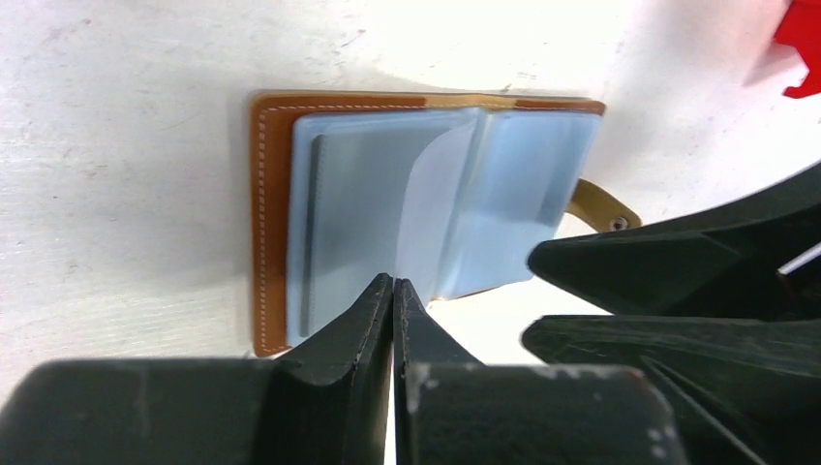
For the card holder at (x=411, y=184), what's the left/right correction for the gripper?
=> right: 0.6 cm
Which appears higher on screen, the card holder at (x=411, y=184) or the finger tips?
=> the card holder at (x=411, y=184)
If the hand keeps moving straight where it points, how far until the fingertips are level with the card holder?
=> 3.5 cm
